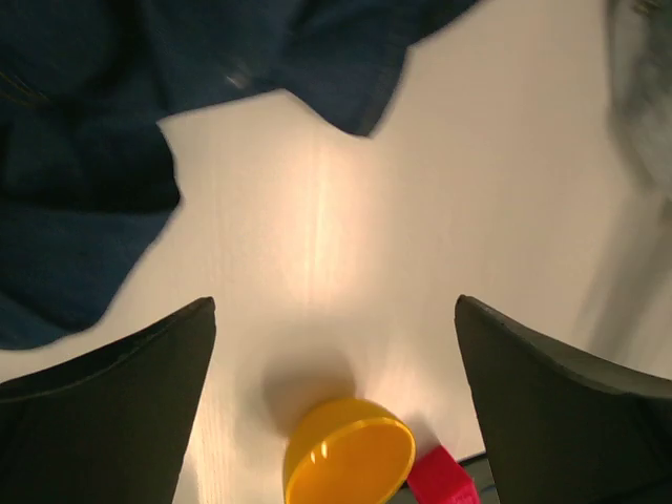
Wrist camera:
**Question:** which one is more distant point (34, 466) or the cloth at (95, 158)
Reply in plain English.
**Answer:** Of point (34, 466) and the cloth at (95, 158), the one sitting further away is the cloth at (95, 158).

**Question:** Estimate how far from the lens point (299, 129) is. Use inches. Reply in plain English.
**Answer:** Measured from the camera, point (299, 129) is 10.0 in away.

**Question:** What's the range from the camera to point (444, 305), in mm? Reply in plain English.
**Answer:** The distance between the lens and point (444, 305) is 370 mm.

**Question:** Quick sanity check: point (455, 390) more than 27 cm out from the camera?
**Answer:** yes

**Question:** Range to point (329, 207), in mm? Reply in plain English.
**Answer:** The estimated depth of point (329, 207) from the camera is 283 mm.

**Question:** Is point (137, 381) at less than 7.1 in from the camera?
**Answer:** yes

